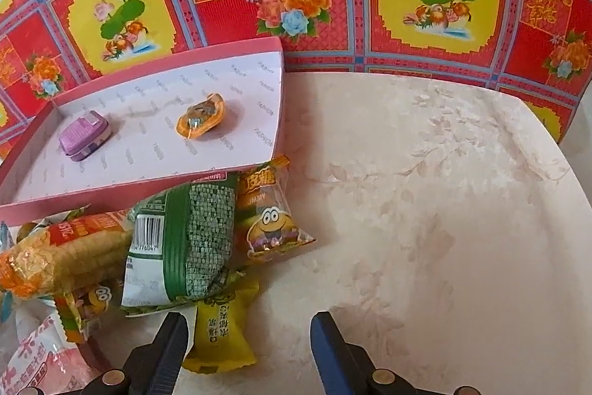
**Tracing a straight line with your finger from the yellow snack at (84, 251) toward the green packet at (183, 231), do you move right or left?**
right

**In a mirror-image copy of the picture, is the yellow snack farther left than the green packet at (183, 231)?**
no

